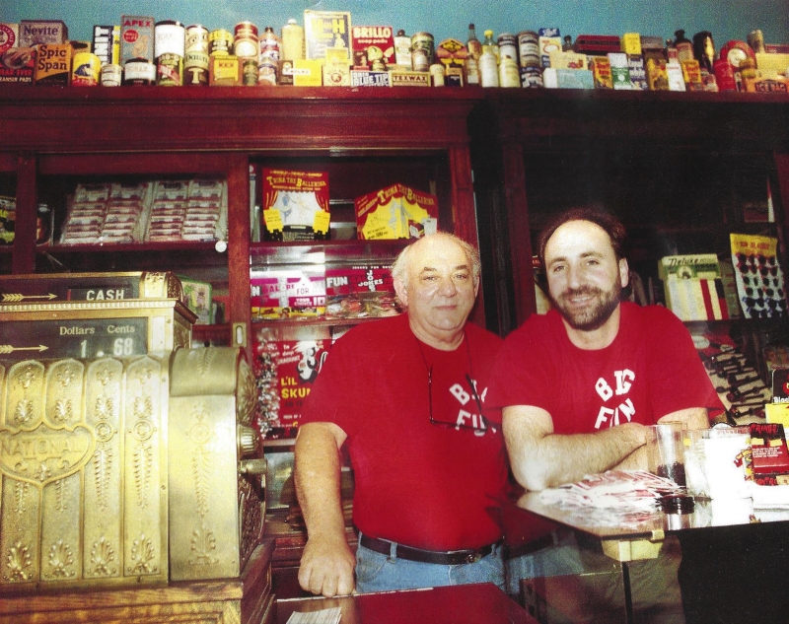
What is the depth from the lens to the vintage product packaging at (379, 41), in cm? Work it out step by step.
Edges: (351, 46), (394, 46)
Physical size across the line of sight ≈ 18.0 cm
Size in pixels = 394 - 351 = 43 px
Focal length ≈ 500 px
Depth = focal length * physical size / size in pixels = 500 * 18.0 / 43 = 209.3 cm
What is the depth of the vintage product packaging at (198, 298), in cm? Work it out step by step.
Edges: (196, 280), (197, 324)
Physical size across the line of sight ≈ 17.9 cm
Size in pixels = sqrt((197 - 196)^2 + (324 - 280)^2) = 44 px
Depth = focal length * physical size / size in pixels = 500 * 17.9 / 44 = 203.4 cm
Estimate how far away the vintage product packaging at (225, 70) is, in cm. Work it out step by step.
Edges: (209, 70), (242, 70)
Physical size across the line of sight ≈ 13.6 cm
Size in pixels = 242 - 209 = 33 px
Depth = focal length * physical size / size in pixels = 500 * 13.6 / 33 = 206.1 cm
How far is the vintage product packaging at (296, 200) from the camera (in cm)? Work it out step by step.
Edges: (295, 170), (295, 240)
Physical size across the line of sight ≈ 30.7 cm
Size in pixels = 240 - 170 = 70 px
Depth = focal length * physical size / size in pixels = 500 * 30.7 / 70 = 219.3 cm
